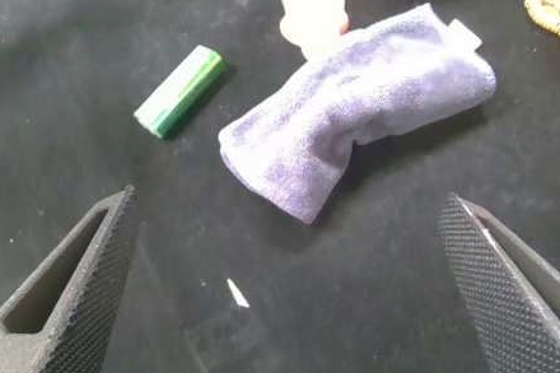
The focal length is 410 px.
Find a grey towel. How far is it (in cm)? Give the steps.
Pixel: (401, 77)
Edges: (247, 185), (456, 38)
Size in the image = sqrt((456 - 247)^2 + (185 - 38)^2) = 256 px
Physical size: about 16.4 cm
Depth = focal length * physical size / size in the image = 410 * 16.4 / 256 = 26.3 cm
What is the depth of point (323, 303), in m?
0.248
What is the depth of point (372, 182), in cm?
26.9
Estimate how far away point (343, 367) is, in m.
0.231
